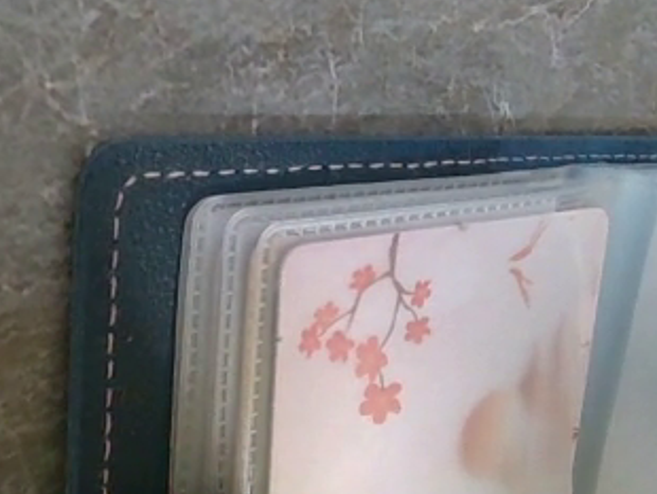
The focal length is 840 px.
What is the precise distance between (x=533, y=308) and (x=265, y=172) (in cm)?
4.6

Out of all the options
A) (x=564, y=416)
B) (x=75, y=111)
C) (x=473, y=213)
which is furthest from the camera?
(x=564, y=416)

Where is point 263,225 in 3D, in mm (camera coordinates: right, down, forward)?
(-7, -2, 85)

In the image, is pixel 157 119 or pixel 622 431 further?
pixel 622 431

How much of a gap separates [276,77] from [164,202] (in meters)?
0.019

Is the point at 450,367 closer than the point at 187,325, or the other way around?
the point at 187,325

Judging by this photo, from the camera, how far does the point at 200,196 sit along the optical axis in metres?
0.084

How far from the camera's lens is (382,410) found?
0.101 meters

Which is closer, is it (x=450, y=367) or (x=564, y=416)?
(x=450, y=367)

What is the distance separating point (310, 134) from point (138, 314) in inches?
1.12

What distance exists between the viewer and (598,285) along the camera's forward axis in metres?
0.124

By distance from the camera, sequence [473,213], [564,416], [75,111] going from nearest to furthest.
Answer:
1. [75,111]
2. [473,213]
3. [564,416]

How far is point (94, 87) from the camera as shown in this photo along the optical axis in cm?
7.6

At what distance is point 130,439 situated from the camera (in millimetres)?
85

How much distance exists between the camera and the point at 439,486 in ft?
0.368

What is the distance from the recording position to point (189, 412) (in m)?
0.087

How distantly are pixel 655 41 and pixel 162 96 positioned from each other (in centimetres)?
8.8

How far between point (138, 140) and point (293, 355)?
28mm

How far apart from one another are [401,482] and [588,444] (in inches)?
1.61

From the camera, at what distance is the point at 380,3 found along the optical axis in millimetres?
96

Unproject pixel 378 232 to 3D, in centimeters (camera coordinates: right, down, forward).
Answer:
(0.5, -0.2, 9.3)

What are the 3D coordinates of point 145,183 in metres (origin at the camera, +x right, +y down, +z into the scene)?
(-0.018, -0.006, 0.080)

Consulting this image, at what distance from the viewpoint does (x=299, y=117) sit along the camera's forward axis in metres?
0.093
